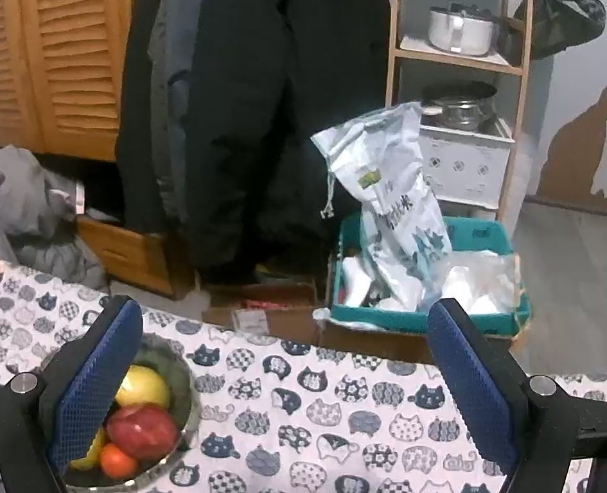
point (x=428, y=133) camera range = 765 mm
distance camera to point (x=257, y=219) = 821 mm
point (x=273, y=481) camera distance = 388 mm
